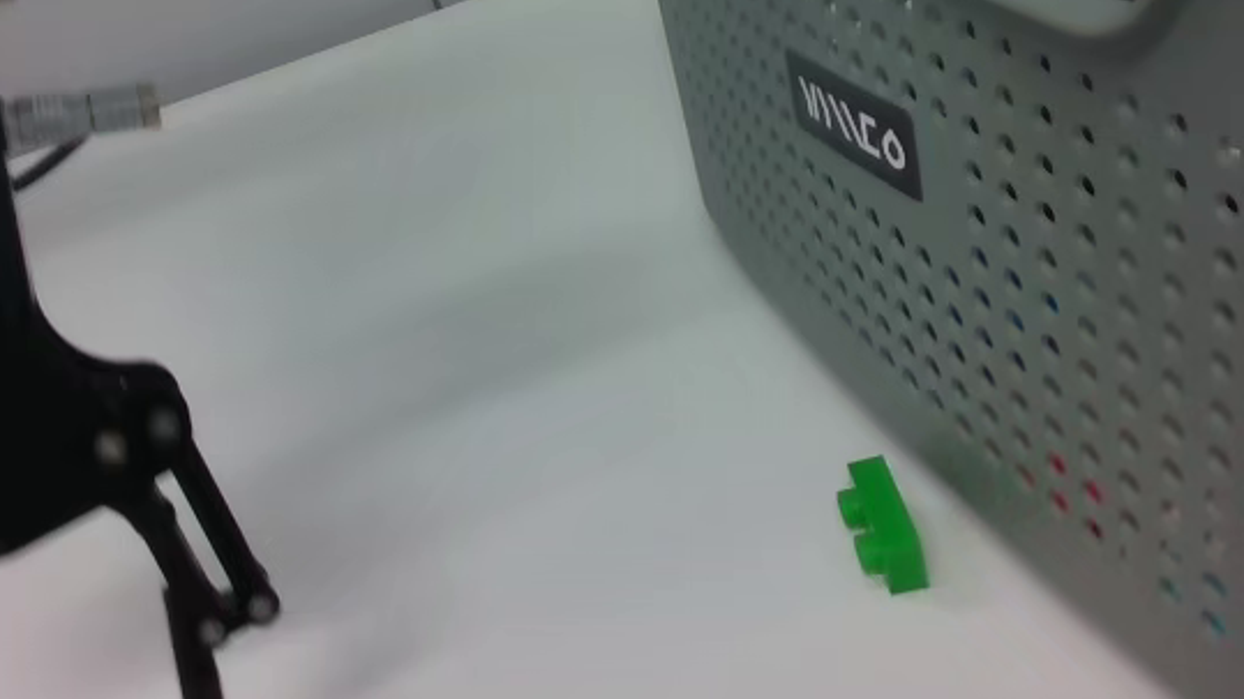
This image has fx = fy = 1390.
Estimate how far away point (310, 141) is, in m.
0.613
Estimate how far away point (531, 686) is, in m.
0.335
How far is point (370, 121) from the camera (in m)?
0.616
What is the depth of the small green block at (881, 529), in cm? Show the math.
Physical size ≈ 3.3 cm
Edge pixels: (854, 462), (906, 591)
Size in pixels = √((906 - 854)² + (591 - 462)²) = 139 px
Depth = focal length × physical size / size in pixels = 1390 × 3.3 / 139 = 33.0 cm
